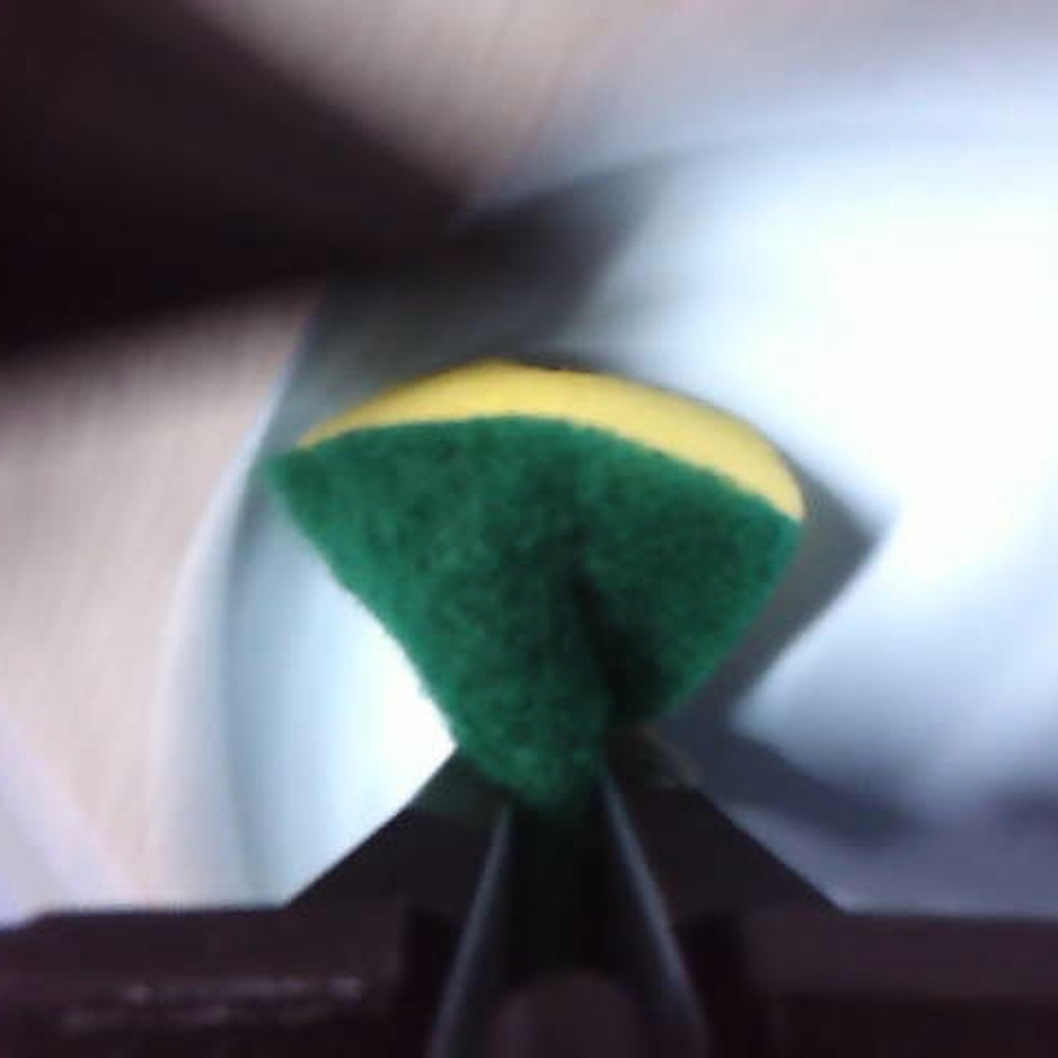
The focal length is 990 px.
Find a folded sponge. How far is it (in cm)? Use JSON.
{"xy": [549, 574], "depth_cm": 10.9}
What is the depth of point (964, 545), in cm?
14.4
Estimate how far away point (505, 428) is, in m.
0.112
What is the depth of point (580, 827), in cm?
10.6
